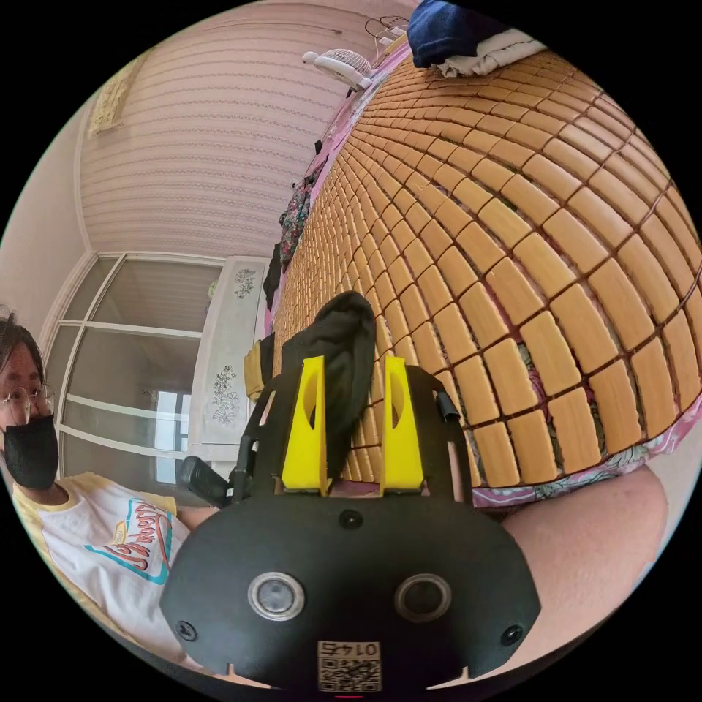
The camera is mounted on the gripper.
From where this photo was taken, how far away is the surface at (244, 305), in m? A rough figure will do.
About 1.52 m.

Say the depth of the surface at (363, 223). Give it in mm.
About 246 mm.

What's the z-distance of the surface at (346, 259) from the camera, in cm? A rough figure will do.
About 29 cm.

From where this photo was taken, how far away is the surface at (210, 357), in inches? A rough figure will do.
About 49 in.

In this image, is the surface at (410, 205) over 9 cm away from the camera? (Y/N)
Y.

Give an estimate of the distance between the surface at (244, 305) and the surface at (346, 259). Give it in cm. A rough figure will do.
About 154 cm.

